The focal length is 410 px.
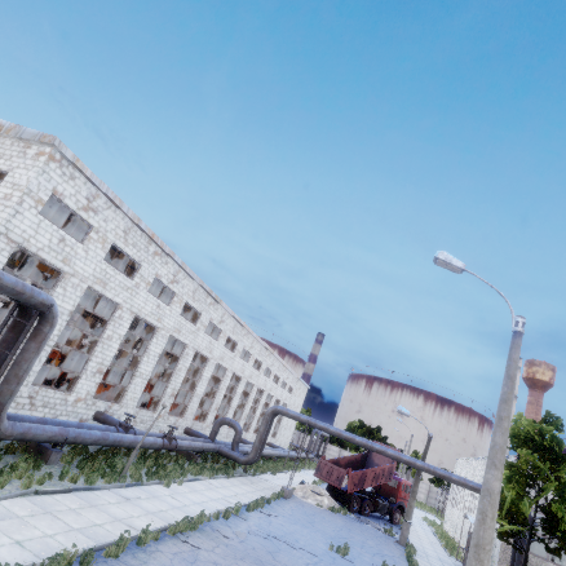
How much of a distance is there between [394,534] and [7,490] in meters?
27.6

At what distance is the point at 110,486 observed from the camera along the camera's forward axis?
15.8 m

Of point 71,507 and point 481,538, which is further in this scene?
point 71,507

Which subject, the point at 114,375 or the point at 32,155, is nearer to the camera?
the point at 32,155

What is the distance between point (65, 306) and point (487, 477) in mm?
18494

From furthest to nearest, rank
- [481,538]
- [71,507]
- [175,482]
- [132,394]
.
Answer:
[132,394] > [175,482] > [71,507] > [481,538]

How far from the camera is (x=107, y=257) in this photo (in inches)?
1238

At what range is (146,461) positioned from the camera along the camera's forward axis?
2196 cm

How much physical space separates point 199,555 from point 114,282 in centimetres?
1413

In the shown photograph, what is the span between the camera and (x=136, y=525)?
1335cm

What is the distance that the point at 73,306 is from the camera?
2032 centimetres

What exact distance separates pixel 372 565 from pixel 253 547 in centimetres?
755

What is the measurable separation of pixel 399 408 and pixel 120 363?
3816cm

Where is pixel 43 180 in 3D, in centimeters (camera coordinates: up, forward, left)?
(428, 1695, 995)

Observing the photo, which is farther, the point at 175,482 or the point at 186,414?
the point at 186,414

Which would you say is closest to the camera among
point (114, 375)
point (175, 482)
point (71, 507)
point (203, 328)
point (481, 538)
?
point (481, 538)

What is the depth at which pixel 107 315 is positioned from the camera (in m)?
24.2

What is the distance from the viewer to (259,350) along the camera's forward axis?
46232mm

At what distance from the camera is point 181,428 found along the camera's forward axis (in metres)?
34.2

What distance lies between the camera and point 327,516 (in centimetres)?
2849

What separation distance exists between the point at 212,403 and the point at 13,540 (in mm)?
29497

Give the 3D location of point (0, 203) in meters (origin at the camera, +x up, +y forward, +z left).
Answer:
(3.19, 16.34, 11.25)

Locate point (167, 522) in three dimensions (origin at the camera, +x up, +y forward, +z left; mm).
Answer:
(-8235, 14814, 3996)
